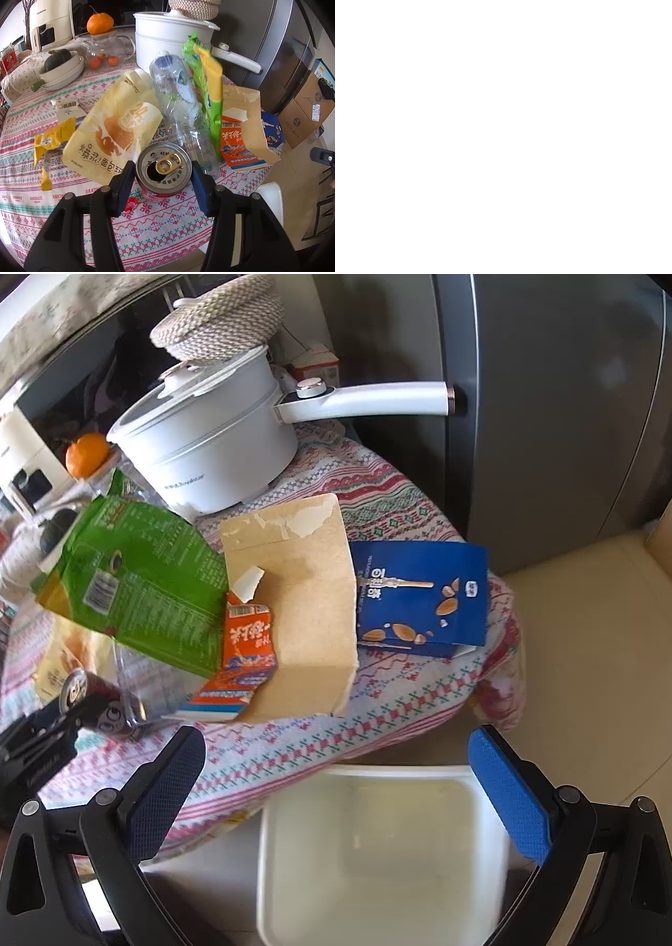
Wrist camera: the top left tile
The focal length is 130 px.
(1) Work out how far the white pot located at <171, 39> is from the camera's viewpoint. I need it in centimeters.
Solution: 23.3 centimeters
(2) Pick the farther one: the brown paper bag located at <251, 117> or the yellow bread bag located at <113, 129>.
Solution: the brown paper bag
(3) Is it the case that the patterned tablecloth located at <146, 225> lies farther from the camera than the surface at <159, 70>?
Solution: no
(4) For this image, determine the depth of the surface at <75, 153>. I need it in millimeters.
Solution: 116 millimeters
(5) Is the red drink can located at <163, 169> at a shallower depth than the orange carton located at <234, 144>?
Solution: yes
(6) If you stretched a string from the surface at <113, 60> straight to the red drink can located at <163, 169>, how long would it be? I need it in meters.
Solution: 0.390 meters
